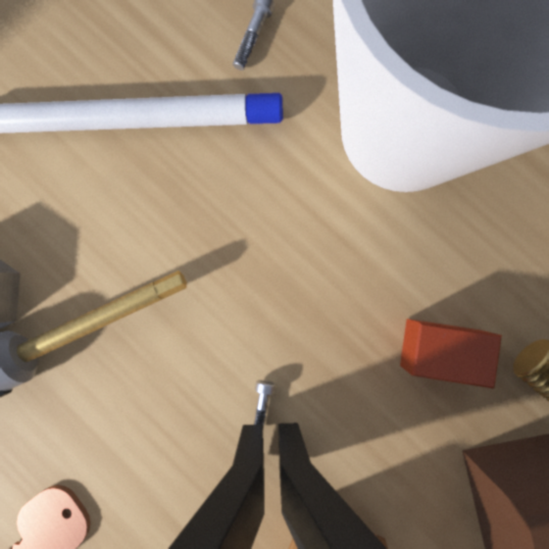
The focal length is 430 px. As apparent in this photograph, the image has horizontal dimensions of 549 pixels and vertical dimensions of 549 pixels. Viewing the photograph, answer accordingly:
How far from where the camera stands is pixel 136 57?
6.58 inches

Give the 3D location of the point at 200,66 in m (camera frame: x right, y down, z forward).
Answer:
(-0.029, -0.080, 0.166)

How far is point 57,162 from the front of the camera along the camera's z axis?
0.551 ft

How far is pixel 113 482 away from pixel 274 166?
0.134m

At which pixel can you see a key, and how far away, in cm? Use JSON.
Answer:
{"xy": [53, 521], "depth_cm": 16.1}

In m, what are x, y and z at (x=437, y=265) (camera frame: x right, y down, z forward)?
(0.060, -0.003, 0.158)

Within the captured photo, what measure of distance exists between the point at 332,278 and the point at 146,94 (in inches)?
3.98

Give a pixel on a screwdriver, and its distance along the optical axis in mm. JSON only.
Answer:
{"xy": [26, 352], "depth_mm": 152}

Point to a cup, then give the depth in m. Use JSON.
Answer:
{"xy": [458, 57], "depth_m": 0.144}

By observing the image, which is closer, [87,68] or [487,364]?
[487,364]

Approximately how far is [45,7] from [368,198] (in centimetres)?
14.8

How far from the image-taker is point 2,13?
6.75 inches

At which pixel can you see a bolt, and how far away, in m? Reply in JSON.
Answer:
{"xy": [263, 399], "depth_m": 0.154}

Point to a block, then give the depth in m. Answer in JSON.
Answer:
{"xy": [450, 353], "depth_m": 0.138}

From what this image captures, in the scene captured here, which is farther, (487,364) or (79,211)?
(79,211)

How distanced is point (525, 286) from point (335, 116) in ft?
0.307

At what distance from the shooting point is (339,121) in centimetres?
16.1

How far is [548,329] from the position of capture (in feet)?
0.507

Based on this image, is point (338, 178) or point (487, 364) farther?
point (338, 178)

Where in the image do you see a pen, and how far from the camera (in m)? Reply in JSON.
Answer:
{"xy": [142, 113], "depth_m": 0.156}

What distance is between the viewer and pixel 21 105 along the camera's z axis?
0.159 meters

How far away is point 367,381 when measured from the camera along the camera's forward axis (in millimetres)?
158

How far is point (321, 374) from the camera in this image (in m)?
0.159
